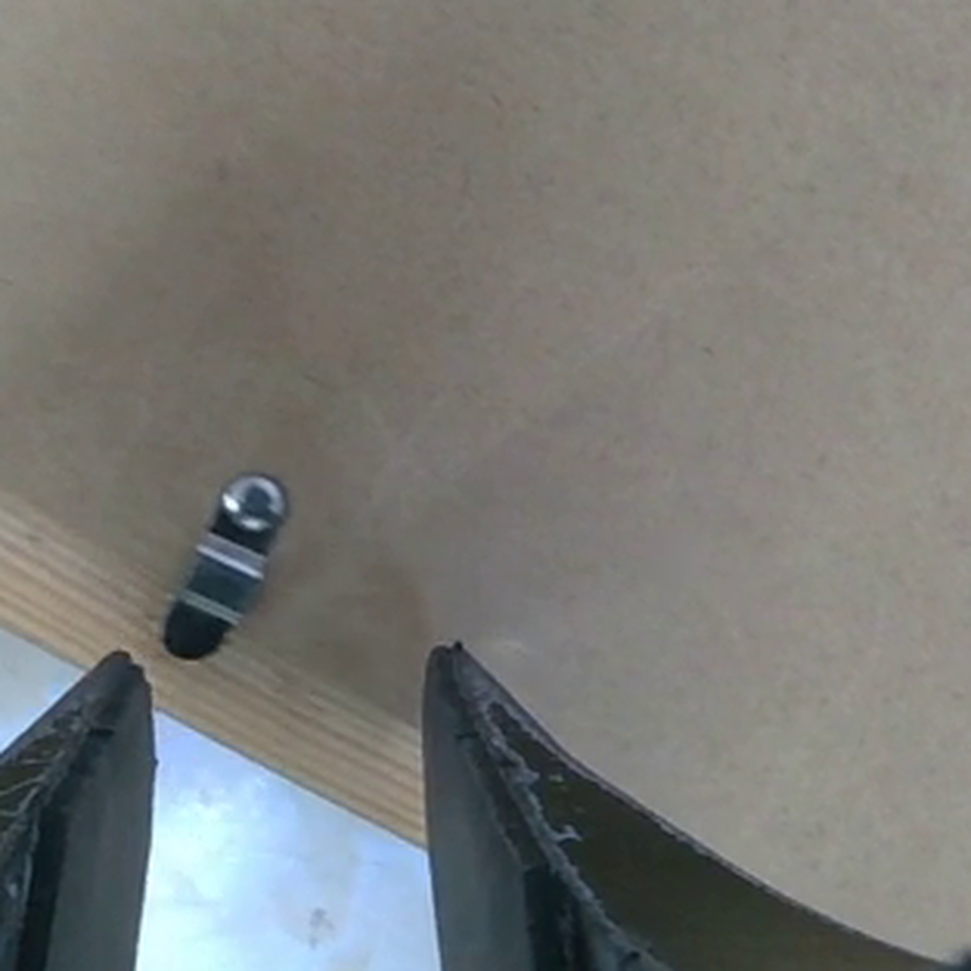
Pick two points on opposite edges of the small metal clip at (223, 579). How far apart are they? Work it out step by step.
True size: about 2.4 cm
Opposite edges: (188, 660), (269, 475)
Size in the image = sqrt((269 - 188)^2 + (660 - 475)^2) = 202 px
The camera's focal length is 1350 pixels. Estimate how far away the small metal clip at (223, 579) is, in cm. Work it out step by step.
Distance = focal length * true size / size in the image = 1350 * 2.4 / 202 = 16.0 cm
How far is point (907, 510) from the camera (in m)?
0.170
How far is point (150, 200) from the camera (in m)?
0.151
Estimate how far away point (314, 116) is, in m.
0.151
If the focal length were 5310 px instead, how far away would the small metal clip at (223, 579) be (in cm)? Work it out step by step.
Distance = focal length * true size / size in the image = 5310 * 2.4 / 202 = 63.1 cm
